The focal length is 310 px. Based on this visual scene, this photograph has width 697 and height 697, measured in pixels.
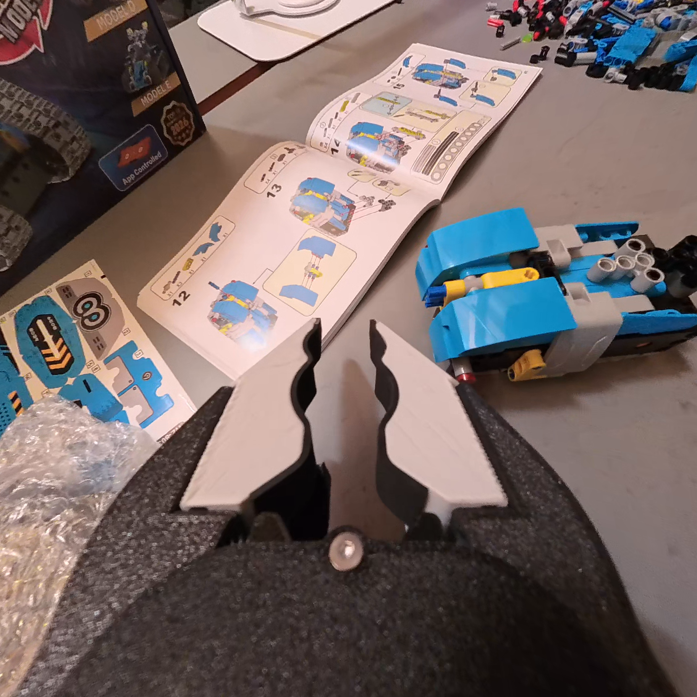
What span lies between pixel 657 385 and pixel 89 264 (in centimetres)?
36.4

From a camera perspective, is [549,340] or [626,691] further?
[549,340]

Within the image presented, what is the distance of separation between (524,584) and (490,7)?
0.50m

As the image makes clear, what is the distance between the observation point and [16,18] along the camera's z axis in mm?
165

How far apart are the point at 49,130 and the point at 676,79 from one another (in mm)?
460

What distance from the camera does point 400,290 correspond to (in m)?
0.20

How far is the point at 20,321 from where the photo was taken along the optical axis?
21.0cm

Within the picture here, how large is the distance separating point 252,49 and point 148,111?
177 mm

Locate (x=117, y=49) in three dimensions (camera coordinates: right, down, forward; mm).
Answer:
(-151, -194, 204)

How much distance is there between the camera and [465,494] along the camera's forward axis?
6.4cm

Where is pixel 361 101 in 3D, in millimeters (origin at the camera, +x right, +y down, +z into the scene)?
(11, -206, 259)

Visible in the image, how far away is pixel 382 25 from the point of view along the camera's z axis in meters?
0.34

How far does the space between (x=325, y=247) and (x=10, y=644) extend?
20.9 centimetres

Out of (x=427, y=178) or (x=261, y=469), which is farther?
(x=427, y=178)

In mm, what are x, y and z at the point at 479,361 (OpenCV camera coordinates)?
(62, 6, 144)

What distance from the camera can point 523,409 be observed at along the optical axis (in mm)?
158

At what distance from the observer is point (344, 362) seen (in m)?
0.18

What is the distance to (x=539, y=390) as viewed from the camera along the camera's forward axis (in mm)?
161

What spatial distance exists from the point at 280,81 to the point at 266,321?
27.7 centimetres

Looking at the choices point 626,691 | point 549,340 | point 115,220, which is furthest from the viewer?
point 115,220

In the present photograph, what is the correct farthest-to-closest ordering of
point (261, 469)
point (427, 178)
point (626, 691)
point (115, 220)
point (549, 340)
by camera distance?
point (115, 220) > point (427, 178) > point (549, 340) > point (261, 469) > point (626, 691)

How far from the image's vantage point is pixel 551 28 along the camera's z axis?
0.30 meters

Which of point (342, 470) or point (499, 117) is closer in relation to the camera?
point (342, 470)
